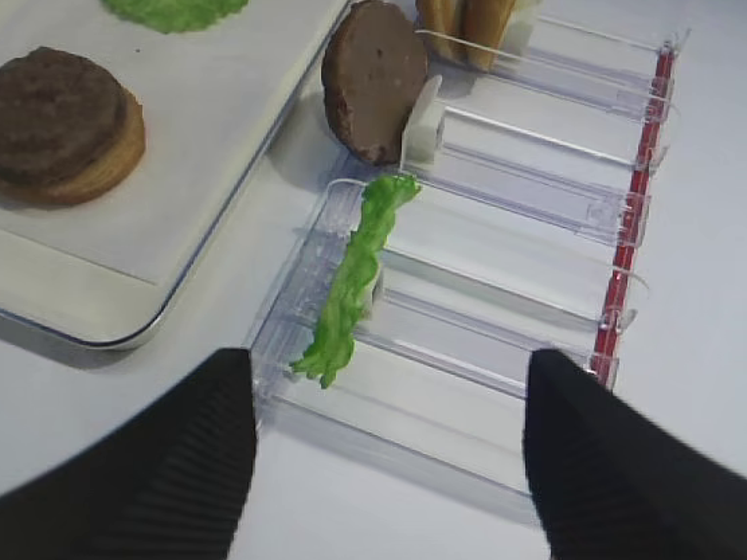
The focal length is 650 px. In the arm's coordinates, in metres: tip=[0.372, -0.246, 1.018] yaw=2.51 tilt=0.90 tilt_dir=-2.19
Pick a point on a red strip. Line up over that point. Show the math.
Red strip: pixel (616, 294)
Going straight down, the gripper lands at: (395, 531)
Error right in the picture ≈ 0.127 m
Error up in the picture ≈ 0.126 m
Picture right, in the arm's axes = (cos(yaw), sin(yaw)) = (cos(2.51), sin(2.51)) = (-0.807, 0.590)
Picture up, in the arm's axes = (-sin(yaw), cos(yaw)) = (-0.590, -0.807)
Move = error right * picture right + error up * picture up = 0.127 * (-0.807, 0.590) + 0.126 * (-0.590, -0.807) = (-0.177, -0.027) m
Goal = tip + move = (0.372, -0.246) + (-0.177, -0.027) = (0.195, -0.273) m
Length of the move = sqrt((-0.177)^2 + (-0.027)^2) = 0.179 m
Already lined up (within 0.02 m)? 0.179 >= 0.02, so no
